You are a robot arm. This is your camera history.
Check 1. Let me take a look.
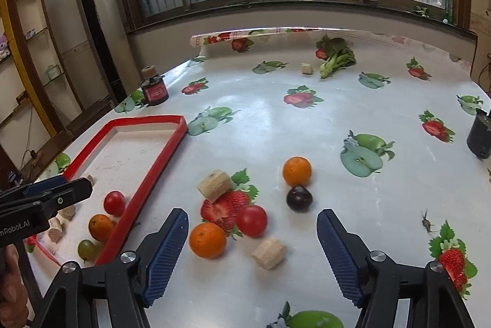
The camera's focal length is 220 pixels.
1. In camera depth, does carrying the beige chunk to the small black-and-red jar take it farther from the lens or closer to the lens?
farther
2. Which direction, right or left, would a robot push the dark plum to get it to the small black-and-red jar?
left
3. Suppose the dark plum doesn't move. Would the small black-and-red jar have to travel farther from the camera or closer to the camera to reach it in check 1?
closer
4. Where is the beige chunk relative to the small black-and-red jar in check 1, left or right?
right
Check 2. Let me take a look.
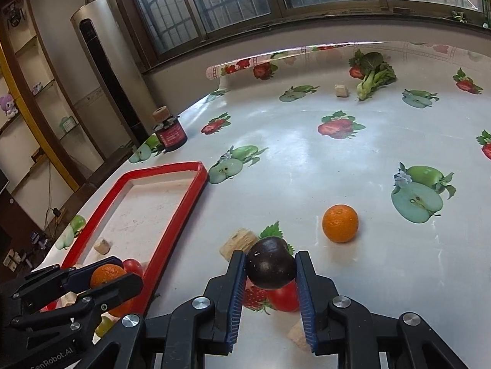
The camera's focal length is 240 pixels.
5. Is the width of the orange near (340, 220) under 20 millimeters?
no
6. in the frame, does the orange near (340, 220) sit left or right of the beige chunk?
right
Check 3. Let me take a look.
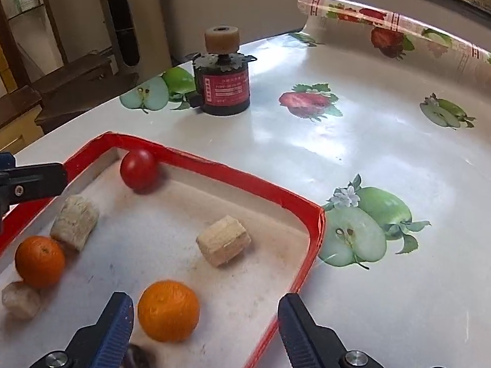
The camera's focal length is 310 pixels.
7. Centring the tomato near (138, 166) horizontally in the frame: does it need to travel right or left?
right
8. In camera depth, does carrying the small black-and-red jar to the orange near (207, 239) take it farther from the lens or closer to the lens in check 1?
closer
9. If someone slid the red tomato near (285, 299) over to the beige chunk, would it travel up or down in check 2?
up
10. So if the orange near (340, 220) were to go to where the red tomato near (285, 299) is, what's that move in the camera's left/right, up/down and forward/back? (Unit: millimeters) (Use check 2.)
left: 50 millimeters / down: 57 millimeters / back: 31 millimeters
